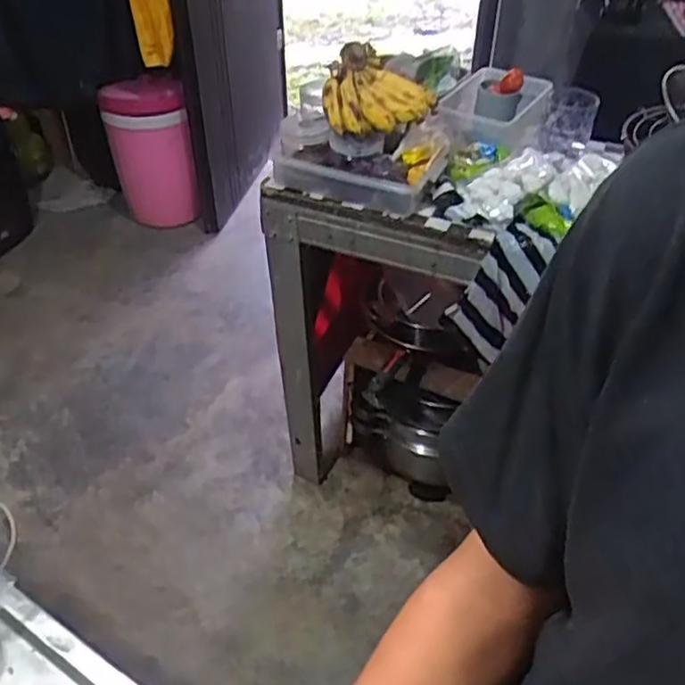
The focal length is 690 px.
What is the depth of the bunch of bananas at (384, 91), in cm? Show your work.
Edge pixels: (321, 97), (436, 97)
Physical size: about 19.1 cm
Size in the image = 436 - 321 = 115 px
Depth = focal length * physical size / size in the image = 690 * 19.1 / 115 = 114.6 cm
